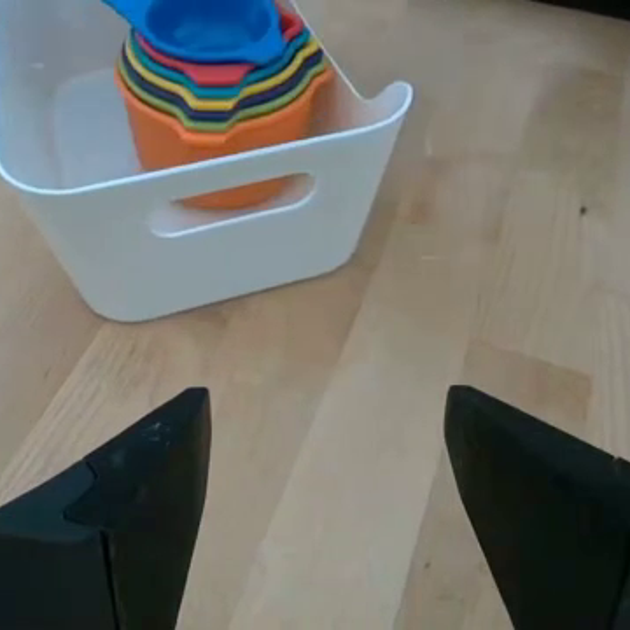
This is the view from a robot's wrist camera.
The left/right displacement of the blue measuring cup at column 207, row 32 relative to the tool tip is 3.6cm left.
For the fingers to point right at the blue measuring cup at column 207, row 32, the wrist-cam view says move up.
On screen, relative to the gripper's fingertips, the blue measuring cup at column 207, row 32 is higher.
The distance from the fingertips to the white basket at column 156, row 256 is 11.1cm.
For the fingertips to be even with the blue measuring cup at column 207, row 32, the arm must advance 14.7cm.
